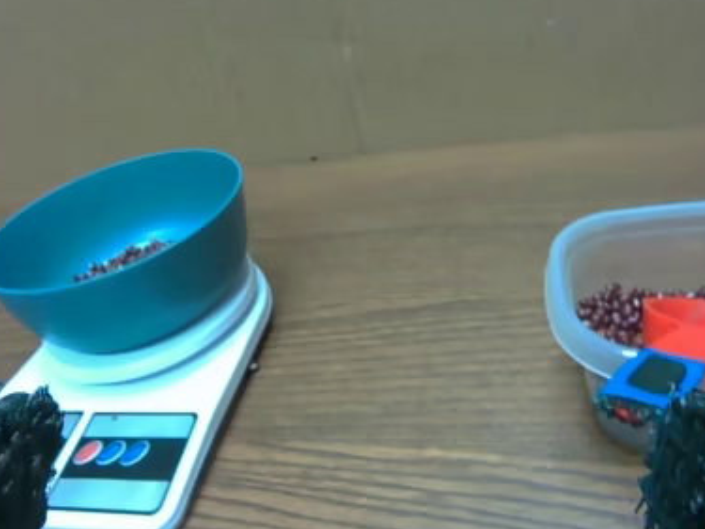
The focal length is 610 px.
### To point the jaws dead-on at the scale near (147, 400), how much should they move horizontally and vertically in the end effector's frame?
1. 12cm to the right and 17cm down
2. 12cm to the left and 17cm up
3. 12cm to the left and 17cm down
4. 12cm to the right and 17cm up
3

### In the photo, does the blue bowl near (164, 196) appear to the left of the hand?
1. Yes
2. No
1

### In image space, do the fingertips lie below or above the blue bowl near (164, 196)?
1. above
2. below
2

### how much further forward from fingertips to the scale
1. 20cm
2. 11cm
1

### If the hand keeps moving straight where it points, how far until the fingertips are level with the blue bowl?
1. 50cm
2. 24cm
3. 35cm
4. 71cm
3

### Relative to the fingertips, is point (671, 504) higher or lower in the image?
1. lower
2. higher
1

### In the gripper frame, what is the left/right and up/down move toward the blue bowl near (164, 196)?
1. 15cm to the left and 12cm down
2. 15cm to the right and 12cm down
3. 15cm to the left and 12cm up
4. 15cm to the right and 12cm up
1

